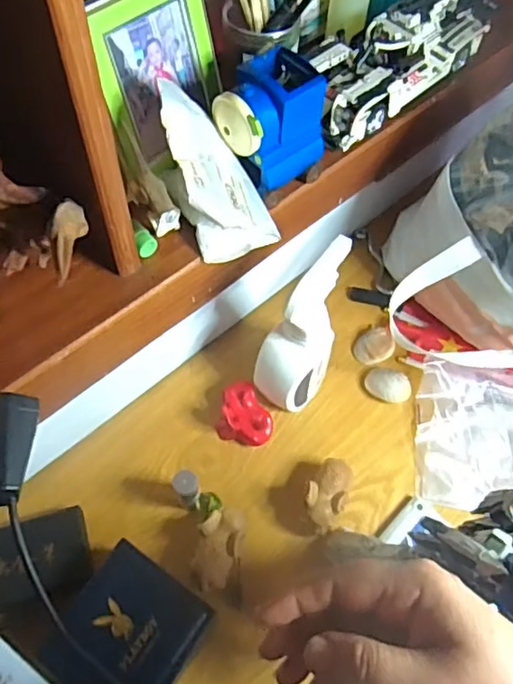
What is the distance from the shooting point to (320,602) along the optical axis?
277 millimetres

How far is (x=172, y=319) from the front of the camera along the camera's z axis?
0.60 m

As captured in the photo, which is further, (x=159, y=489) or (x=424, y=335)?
(x=424, y=335)

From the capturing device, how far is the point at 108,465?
671mm

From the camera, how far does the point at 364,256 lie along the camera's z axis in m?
0.81

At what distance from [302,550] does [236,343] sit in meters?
0.25

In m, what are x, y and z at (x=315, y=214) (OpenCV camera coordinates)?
(0.065, -0.139, 0.639)

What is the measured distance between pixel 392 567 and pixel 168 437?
0.45 m

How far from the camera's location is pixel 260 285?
29.86 inches

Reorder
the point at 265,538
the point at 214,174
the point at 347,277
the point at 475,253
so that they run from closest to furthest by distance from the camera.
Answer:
the point at 214,174
the point at 475,253
the point at 265,538
the point at 347,277

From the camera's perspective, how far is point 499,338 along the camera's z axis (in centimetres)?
65.2

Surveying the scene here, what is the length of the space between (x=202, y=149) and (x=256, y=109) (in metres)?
0.06

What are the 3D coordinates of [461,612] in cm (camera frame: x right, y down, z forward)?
(8.6, 11.3, 25.2)

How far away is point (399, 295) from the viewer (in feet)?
2.00

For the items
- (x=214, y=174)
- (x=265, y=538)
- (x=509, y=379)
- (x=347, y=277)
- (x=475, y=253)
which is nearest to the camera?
(x=214, y=174)

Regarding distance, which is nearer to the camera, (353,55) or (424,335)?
(353,55)

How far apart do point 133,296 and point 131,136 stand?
5.65 inches

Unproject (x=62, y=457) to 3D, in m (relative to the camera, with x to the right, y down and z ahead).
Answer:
(-0.217, 0.129, 0.667)

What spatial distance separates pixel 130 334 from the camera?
55.9cm

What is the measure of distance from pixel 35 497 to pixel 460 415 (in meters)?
0.48

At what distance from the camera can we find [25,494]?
0.64 m

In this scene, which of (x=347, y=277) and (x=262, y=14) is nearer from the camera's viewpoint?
(x=262, y=14)

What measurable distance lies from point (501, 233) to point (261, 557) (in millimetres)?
401
